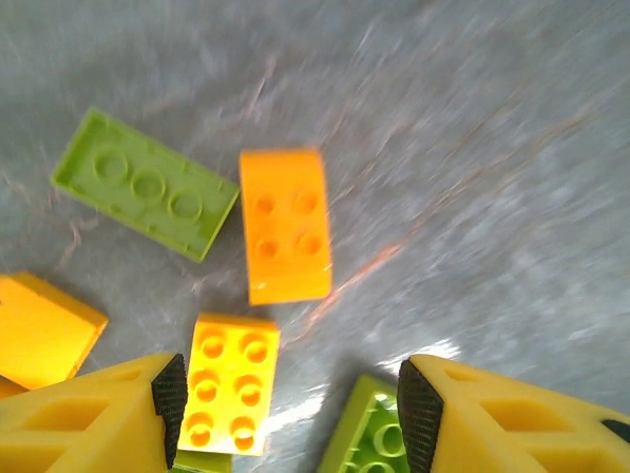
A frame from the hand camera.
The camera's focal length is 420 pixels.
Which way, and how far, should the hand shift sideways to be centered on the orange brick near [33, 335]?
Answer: left 9.4 cm
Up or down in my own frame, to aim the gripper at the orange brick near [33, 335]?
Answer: down
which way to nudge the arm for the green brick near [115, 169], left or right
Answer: left
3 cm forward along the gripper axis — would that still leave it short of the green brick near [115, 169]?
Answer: yep
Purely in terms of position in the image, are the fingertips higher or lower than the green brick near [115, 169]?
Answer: lower
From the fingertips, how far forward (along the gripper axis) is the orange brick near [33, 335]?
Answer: 4.6 cm
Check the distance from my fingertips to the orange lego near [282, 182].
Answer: 8.2 cm
